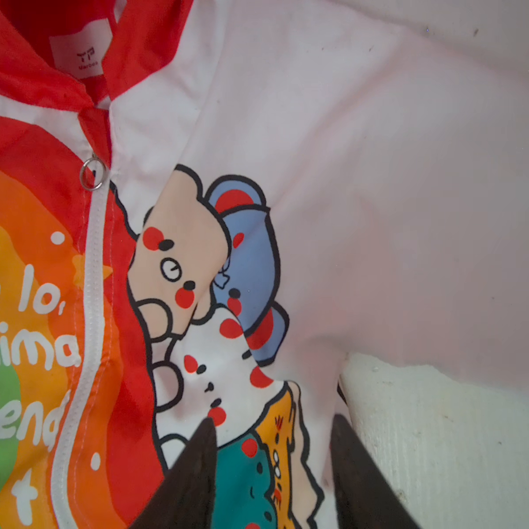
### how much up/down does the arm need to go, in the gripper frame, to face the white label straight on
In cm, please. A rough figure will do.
up 12

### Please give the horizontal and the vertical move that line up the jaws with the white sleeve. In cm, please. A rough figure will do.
right 12 / up 3

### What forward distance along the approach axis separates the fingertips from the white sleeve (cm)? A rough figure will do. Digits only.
9

